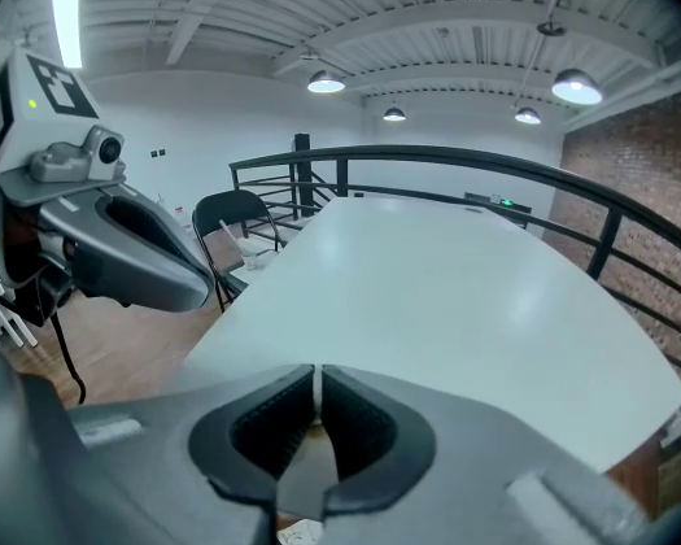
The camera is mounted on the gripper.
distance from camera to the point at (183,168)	2.081 meters
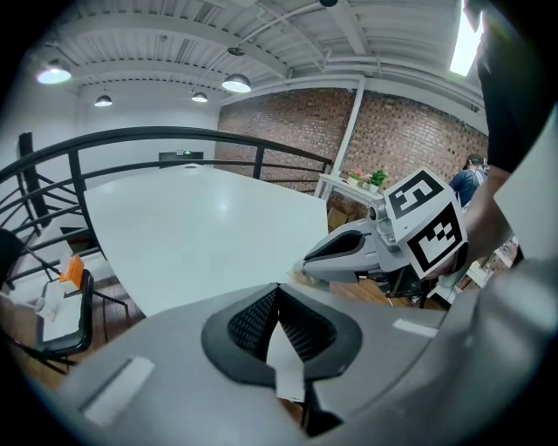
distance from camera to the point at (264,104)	2.844 meters
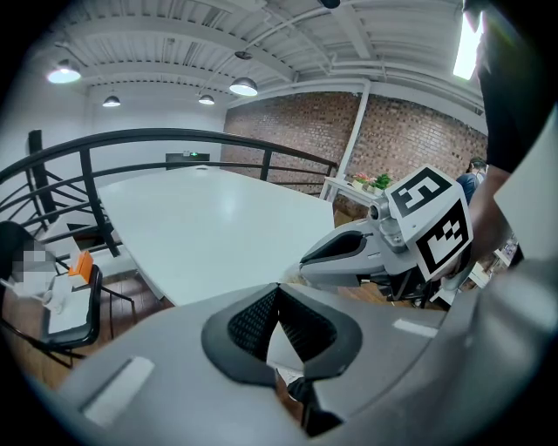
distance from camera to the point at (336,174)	2.243 meters
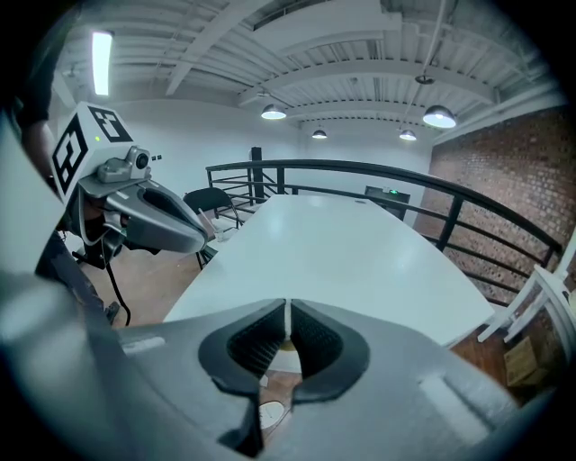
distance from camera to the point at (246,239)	0.342 meters
